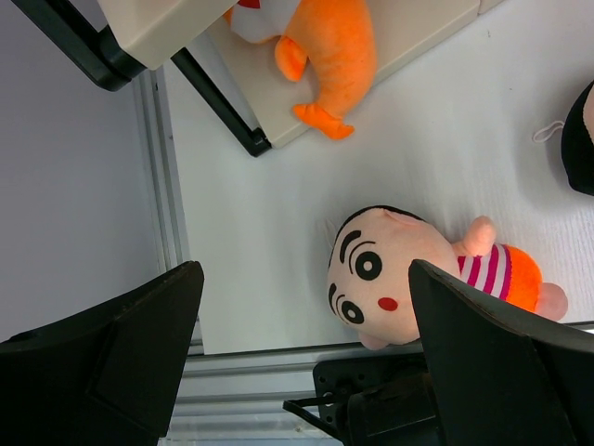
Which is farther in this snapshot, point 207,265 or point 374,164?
point 207,265

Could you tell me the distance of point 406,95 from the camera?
35.8 cm

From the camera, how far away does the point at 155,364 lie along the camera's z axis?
0.345 feet

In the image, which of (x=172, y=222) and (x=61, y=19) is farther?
(x=172, y=222)

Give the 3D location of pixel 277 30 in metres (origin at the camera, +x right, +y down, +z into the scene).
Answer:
(-0.021, -0.167, 0.312)

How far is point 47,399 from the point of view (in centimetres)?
6.3

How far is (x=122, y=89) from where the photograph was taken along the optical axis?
0.473m

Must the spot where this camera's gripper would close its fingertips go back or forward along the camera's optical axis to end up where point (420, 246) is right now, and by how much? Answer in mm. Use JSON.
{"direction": "forward", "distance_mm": 121}

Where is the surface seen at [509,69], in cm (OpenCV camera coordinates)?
(19.3, -14.3, 33.4)

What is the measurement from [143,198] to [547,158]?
18.03 inches

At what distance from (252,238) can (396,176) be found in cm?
16.7

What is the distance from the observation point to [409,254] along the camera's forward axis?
0.883ft

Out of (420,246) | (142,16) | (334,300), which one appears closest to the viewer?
(142,16)

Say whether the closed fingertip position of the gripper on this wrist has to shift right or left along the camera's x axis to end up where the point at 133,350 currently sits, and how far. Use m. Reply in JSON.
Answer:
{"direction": "left", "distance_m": 0.044}

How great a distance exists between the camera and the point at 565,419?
0.062 m

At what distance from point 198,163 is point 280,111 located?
123 millimetres

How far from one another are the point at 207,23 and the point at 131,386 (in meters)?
0.166

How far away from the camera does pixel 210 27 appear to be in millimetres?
386

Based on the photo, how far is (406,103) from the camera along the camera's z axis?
359 millimetres

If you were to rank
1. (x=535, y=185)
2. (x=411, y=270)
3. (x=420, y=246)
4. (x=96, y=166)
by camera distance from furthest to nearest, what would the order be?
1. (x=96, y=166)
2. (x=535, y=185)
3. (x=420, y=246)
4. (x=411, y=270)

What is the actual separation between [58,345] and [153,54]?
0.514ft

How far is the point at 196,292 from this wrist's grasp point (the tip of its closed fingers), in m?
0.044

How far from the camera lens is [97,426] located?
7.8 centimetres

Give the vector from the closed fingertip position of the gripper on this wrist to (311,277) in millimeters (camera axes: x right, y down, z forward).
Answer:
(9, 38, 235)

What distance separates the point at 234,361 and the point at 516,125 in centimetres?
37.7

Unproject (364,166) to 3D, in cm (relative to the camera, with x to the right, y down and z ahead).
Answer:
(6.4, -5.8, 37.0)

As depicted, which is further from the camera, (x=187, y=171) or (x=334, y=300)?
(x=187, y=171)
